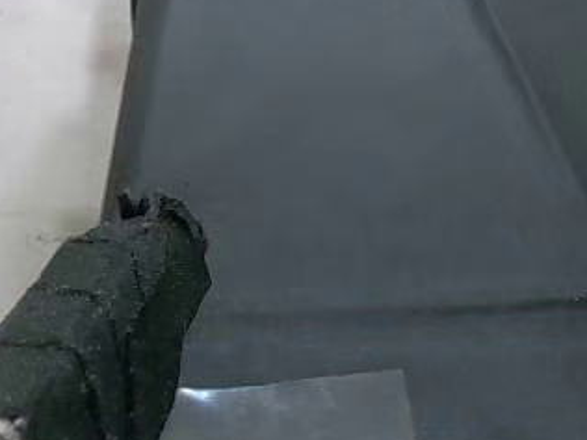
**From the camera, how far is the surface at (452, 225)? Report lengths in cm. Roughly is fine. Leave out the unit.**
23

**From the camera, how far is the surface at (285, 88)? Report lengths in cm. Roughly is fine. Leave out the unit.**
27

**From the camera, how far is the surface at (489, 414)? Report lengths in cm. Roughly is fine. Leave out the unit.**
18

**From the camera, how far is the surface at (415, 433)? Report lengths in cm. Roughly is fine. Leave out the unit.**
18

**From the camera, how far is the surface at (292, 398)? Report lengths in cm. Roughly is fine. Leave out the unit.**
18

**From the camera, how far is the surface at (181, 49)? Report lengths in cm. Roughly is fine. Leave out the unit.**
29

